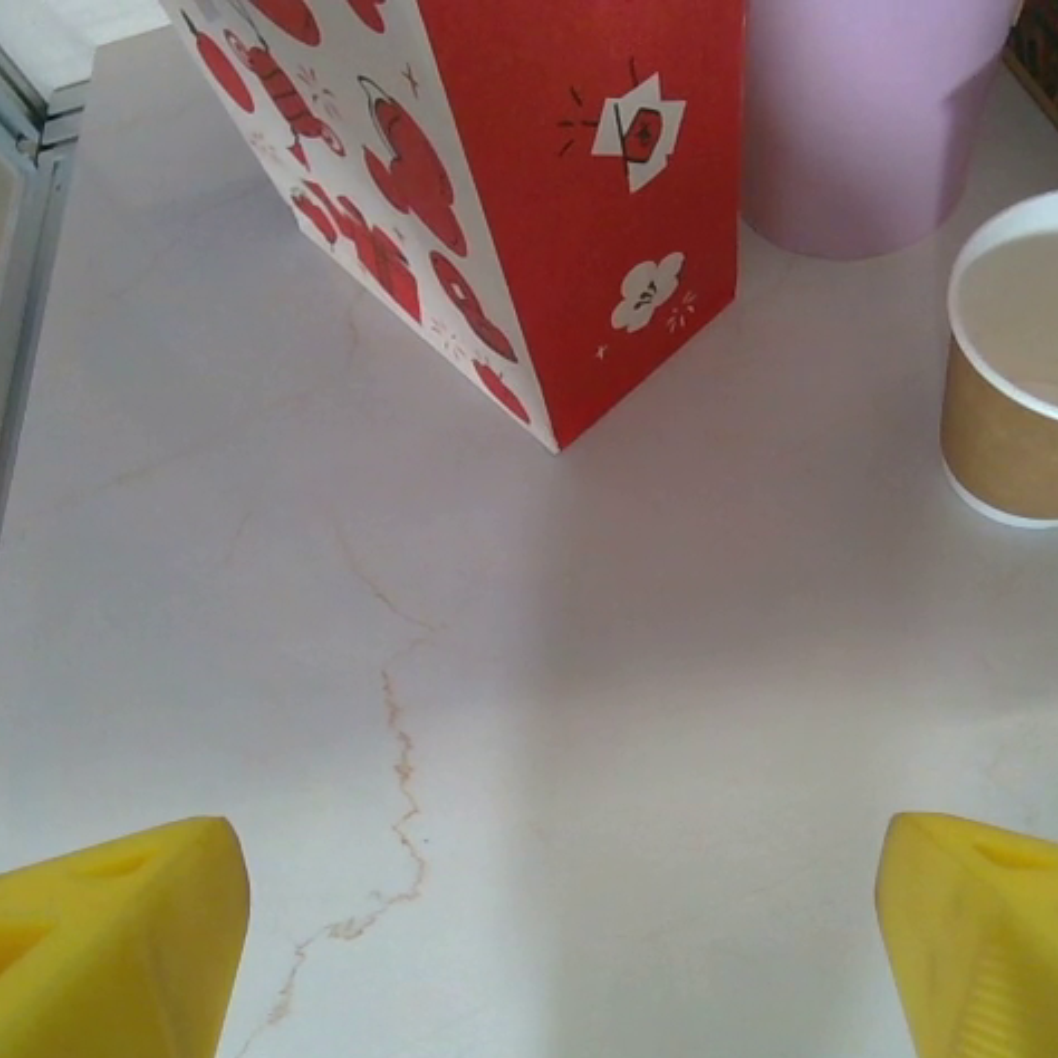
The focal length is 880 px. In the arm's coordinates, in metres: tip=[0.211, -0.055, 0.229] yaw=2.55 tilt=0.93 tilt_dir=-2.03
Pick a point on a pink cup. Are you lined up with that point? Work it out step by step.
Pink cup: pixel (864, 88)
Where the gripper would land, going straight down: (682, 938)
Offset right in the picture ~ 0.092 m
Offset up in the picture ~ 0.272 m
Picture right, in the arm's axes = (cos(yaw), sin(yaw)) = (cos(2.55), sin(2.55)) = (-0.830, 0.558)
Picture up, in the arm's axes = (-sin(yaw), cos(yaw)) = (-0.558, -0.830)
Move = offset right * picture right + offset up * picture up = 0.092 * (-0.830, 0.558) + 0.272 * (-0.558, -0.830) = (-0.228, -0.174) m
New position = tip + move = (0.211, -0.055) + (-0.228, -0.174) = (-0.017, -0.229) m
Distance to move = sqrt((-0.228)**2 + (-0.174)**2) = 0.287 m
Lined up (within 0.02 m)? 0.287 >= 0.02, so no
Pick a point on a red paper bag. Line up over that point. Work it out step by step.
Red paper bag: pixel (516, 166)
Where the gripper would land, going straight down: (682, 938)
Offset right in the picture ~ -0.023 m
Offset up in the picture ~ 0.193 m
Picture right, in the arm's axes = (cos(yaw), sin(yaw)) = (cos(2.55), sin(2.55)) = (-0.830, 0.558)
Picture up, in the arm's axes = (-sin(yaw), cos(yaw)) = (-0.558, -0.830)
Move = offset right * picture right + offset up * picture up = -0.023 * (-0.830, 0.558) + 0.193 * (-0.558, -0.830) = (-0.089, -0.173) m
New position = tip + move = (0.211, -0.055) + (-0.089, -0.173) = (0.122, -0.228) m
Distance to move = sqrt((-0.089)**2 + (-0.173)**2) = 0.195 m
Lined up before the move (within 0.02 m)? 0.195 >= 0.02, so no
